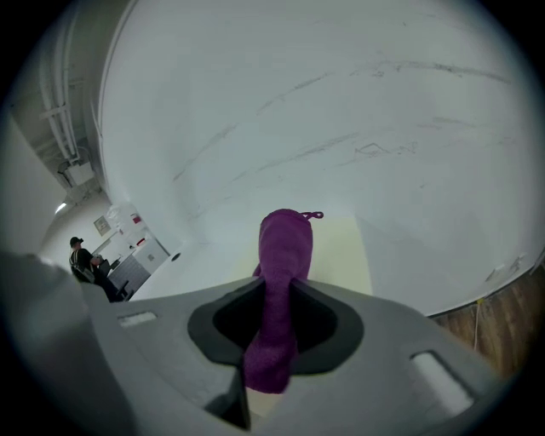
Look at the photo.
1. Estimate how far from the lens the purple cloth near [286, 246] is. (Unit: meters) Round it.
About 0.11 m.
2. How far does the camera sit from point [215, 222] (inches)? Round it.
About 18 in.
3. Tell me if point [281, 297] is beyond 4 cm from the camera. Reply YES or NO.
YES
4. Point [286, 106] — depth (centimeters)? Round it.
Roughly 18 cm from the viewpoint.
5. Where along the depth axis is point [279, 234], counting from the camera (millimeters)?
Point [279, 234] sits about 112 mm away.
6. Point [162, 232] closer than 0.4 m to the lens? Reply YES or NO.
NO
